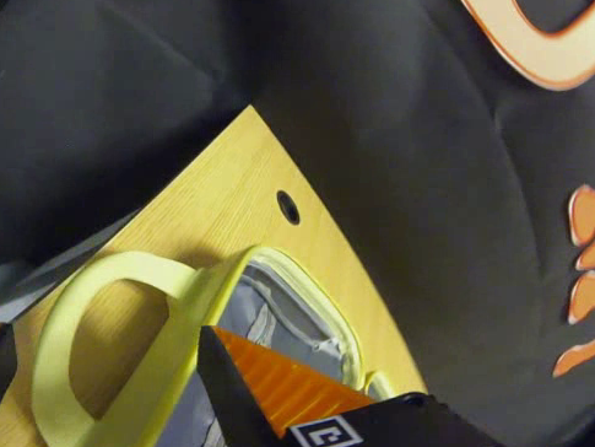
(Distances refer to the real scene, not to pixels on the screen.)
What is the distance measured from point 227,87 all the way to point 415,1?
364 mm

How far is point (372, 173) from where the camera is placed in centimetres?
68.6

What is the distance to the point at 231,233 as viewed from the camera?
425 mm

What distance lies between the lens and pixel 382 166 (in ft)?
2.201

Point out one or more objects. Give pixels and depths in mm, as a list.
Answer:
- handle (54, 330): 163 mm

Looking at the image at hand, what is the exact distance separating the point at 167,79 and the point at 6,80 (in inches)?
10.88

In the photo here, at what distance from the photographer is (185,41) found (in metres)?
0.552

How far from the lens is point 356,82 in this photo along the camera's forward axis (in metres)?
0.580

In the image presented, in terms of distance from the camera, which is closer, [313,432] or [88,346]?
[313,432]

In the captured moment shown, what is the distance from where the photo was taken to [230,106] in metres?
0.657

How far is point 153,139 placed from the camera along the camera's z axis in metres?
0.649

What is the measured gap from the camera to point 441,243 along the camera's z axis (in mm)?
736

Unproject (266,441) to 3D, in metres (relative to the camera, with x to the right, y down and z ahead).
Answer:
(0.000, 0.059, 0.083)

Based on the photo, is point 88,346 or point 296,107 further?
point 296,107

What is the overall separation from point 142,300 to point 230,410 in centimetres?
15.9

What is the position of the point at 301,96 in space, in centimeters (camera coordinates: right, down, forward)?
(1.7, -22.8, 61.9)

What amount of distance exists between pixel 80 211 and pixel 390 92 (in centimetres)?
63.6

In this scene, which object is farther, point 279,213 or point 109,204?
point 109,204
